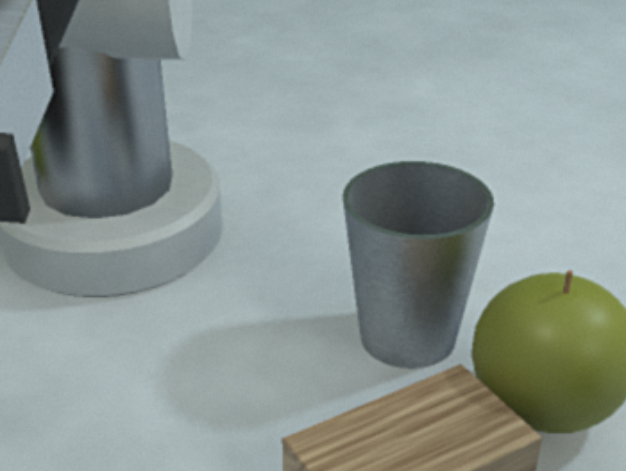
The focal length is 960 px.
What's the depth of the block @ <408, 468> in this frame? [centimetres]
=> 35.7 cm
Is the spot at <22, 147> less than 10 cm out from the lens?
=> no
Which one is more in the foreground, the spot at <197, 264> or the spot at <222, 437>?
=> the spot at <222, 437>
